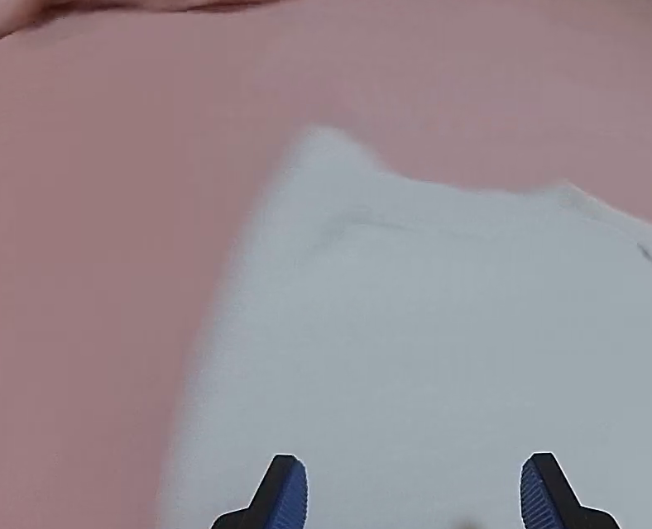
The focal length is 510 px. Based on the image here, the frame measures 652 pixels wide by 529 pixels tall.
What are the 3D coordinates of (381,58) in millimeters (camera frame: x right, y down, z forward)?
(43, -182, 421)

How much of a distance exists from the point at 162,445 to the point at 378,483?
0.283 feet

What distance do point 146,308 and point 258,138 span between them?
0.142 meters

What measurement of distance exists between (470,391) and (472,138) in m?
0.207

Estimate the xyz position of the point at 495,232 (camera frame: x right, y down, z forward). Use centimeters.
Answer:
(9.3, -1.9, 27.2)

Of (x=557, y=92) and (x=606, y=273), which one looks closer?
(x=606, y=273)

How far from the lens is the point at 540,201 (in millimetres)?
301

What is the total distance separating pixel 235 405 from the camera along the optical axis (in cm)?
19.4

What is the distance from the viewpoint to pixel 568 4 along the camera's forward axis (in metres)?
0.687

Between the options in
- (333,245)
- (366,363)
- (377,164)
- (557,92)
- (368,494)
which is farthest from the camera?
(557,92)

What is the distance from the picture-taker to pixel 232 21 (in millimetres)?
451

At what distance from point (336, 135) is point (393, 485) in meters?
0.223

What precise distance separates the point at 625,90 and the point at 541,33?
0.441ft

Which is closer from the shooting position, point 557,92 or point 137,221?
point 137,221

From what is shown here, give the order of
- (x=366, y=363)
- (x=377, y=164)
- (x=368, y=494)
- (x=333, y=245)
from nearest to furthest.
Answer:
1. (x=368, y=494)
2. (x=366, y=363)
3. (x=333, y=245)
4. (x=377, y=164)

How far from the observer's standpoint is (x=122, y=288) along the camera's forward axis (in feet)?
0.772

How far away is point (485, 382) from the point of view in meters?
0.207

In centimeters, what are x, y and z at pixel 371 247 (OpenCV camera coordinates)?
(2.2, -0.8, 25.1)

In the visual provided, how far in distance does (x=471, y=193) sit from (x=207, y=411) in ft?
0.635

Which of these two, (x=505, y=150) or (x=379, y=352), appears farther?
(x=505, y=150)

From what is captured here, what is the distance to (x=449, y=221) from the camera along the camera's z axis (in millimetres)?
273

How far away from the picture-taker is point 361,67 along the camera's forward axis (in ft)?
1.322

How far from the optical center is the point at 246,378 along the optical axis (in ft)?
0.662
